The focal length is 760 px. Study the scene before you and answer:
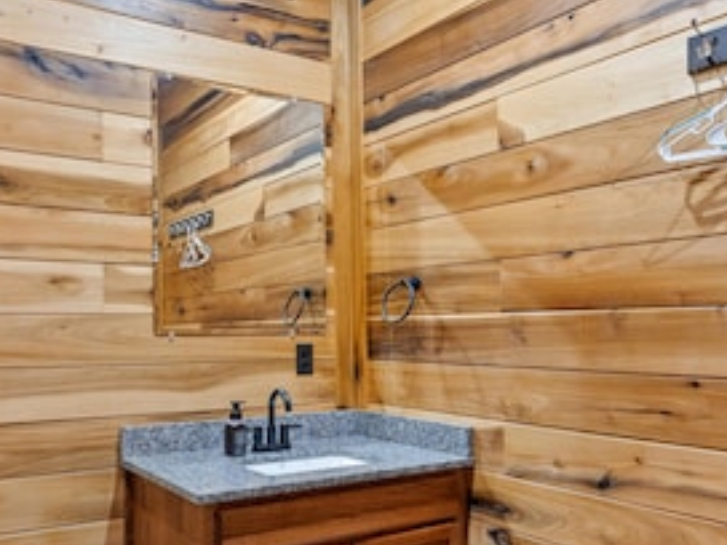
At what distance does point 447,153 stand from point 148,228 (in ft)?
3.26

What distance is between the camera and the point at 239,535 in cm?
187

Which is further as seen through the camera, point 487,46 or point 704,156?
point 487,46

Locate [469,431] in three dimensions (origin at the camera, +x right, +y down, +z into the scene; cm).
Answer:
(32, 50, 239)

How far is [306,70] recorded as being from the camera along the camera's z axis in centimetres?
284

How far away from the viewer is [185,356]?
2460 mm

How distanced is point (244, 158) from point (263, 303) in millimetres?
505

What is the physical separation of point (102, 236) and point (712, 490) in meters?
1.81

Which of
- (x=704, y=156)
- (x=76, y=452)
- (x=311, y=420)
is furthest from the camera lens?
(x=311, y=420)

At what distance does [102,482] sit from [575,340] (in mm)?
1461

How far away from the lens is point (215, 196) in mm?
2604

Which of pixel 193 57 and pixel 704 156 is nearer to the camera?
pixel 704 156

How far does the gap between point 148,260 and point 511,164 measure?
1.15 metres

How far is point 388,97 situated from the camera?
2807 millimetres

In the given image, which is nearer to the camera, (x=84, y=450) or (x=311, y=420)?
(x=84, y=450)

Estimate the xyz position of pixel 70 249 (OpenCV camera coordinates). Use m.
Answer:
(-0.89, -0.06, 2.28)

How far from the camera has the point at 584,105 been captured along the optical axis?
83.0 inches

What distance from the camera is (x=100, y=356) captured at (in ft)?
7.58

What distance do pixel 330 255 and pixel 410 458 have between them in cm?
84

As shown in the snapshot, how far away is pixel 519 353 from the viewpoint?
225 centimetres

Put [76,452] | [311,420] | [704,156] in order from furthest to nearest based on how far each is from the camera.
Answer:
[311,420]
[76,452]
[704,156]

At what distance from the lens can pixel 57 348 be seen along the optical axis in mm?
2236

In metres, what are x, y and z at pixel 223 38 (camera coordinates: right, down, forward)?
(-0.49, -0.79, 2.64)
